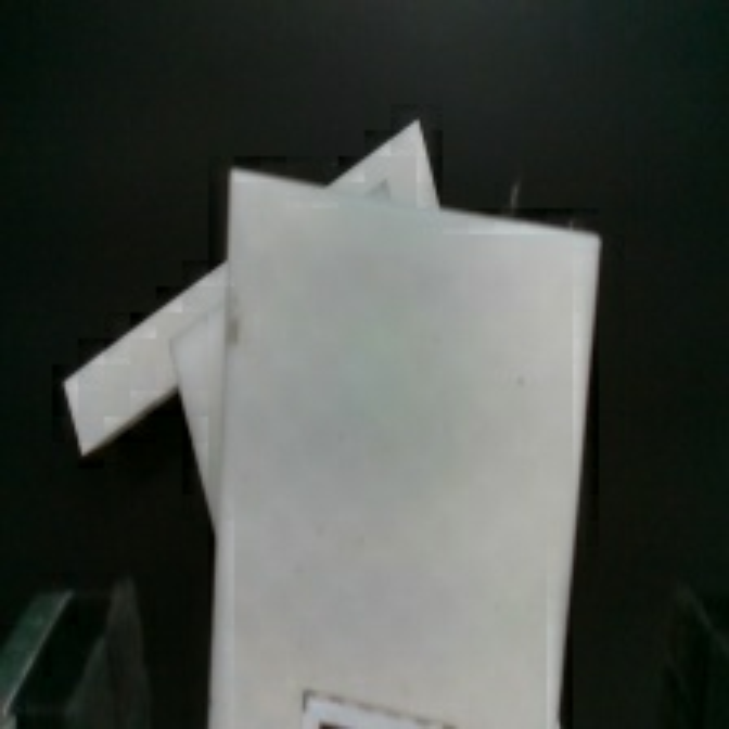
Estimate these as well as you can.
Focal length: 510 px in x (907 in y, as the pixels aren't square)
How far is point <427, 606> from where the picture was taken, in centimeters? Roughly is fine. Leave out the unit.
9
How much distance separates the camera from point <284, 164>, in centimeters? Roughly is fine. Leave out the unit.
26
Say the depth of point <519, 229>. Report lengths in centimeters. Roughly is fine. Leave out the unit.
8
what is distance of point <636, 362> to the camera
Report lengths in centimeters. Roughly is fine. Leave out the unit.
26
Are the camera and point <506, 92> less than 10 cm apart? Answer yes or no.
No.
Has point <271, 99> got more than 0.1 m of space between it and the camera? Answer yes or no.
Yes.
